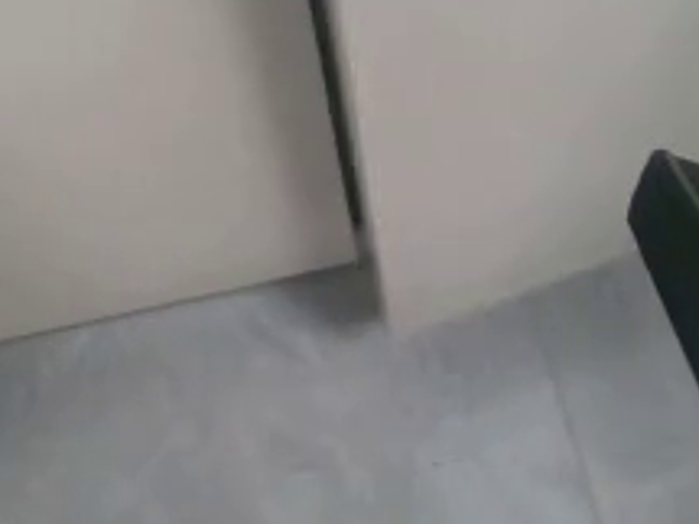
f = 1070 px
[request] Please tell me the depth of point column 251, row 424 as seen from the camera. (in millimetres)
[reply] About 863 millimetres from the camera.
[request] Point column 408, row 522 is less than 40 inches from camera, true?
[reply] Yes
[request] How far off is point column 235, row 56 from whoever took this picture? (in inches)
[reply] Depth: 22.4 inches.
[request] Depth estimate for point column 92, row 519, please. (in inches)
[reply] Depth: 33.1 inches.
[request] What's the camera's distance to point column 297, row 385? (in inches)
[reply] Looks like 34.4 inches.
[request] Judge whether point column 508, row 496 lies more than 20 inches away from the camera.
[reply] Yes
